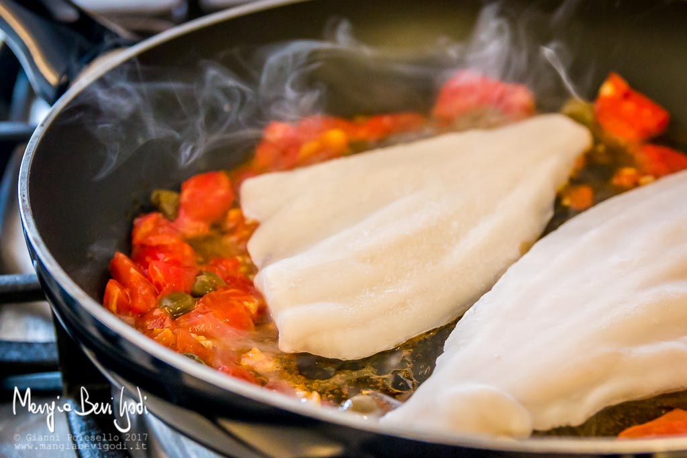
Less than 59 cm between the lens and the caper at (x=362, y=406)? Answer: Yes.
